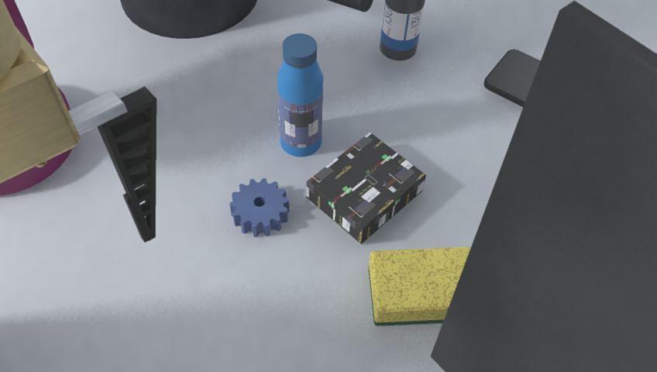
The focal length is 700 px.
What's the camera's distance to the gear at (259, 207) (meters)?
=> Maybe 0.638m.
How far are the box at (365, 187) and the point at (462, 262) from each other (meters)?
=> The distance is about 0.113m.
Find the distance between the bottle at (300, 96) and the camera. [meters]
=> 0.624m or so.
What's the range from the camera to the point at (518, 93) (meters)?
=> Roughly 0.743m.
